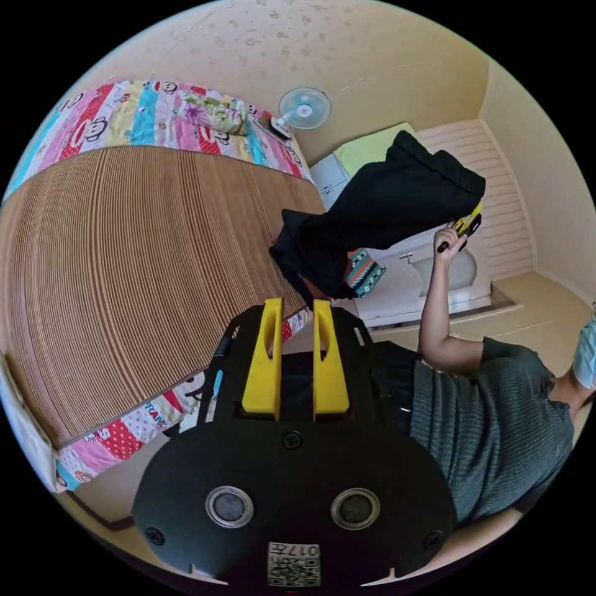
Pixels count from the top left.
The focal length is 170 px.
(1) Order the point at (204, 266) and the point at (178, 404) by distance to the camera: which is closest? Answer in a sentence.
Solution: That would be the point at (178, 404).
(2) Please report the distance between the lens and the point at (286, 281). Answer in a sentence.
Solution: I'd estimate 70 cm.
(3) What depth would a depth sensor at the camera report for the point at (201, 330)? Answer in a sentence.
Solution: The point at (201, 330) sits about 43 cm away.
